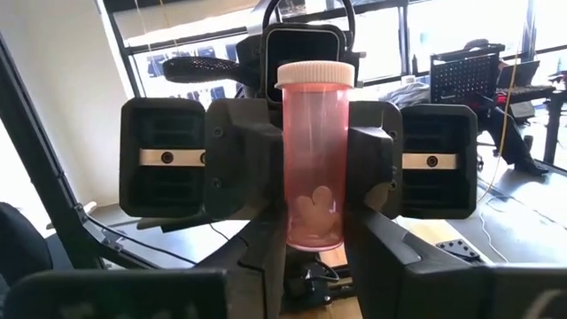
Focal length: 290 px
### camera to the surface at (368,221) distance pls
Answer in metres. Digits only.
0.083

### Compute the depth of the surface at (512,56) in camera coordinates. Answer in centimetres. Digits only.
344.1

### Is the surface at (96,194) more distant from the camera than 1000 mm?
Yep.

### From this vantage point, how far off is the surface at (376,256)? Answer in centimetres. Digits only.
7.2

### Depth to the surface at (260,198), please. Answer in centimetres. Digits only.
12.2

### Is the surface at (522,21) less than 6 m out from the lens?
Yep.

